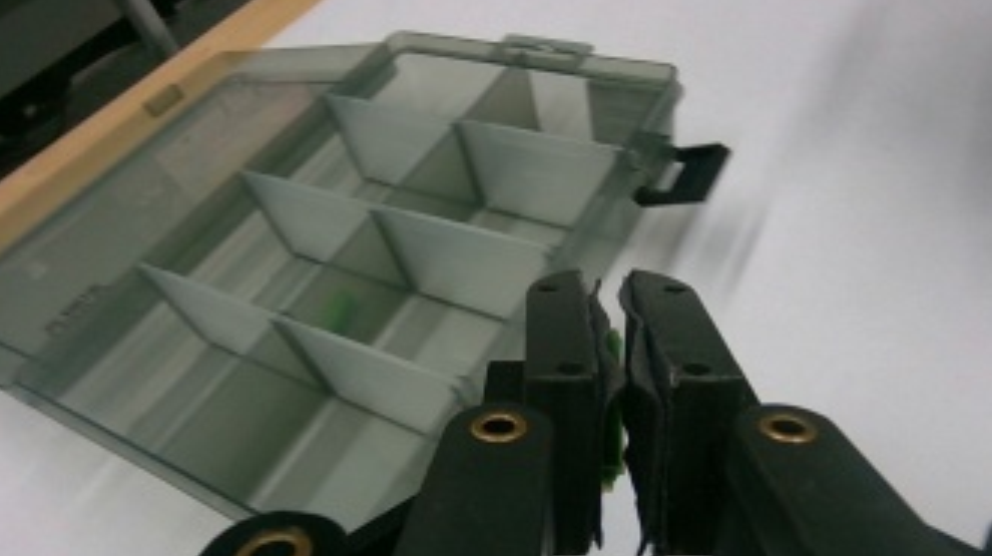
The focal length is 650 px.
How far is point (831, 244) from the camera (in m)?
0.230
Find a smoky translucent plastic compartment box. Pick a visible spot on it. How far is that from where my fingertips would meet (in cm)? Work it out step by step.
Where the fingertips would meet: pixel (590, 326), depth ~ 10.8 cm
Smoky translucent plastic compartment box: pixel (251, 314), depth ~ 19.4 cm
Ahead = object depth - fingertip depth = 19.4 - 10.8 = 8.6 cm
Right of the fingertips ~ -9.7 cm
Down from the fingertips ~ -0.8 cm
Total distance = sqrt(ahead**2 + right**2 + down**2) = sqrt(8.6**2 + (-9.7)**2 + (-0.8)**2) = 13.0 cm
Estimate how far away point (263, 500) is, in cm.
19.7
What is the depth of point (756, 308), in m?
0.217
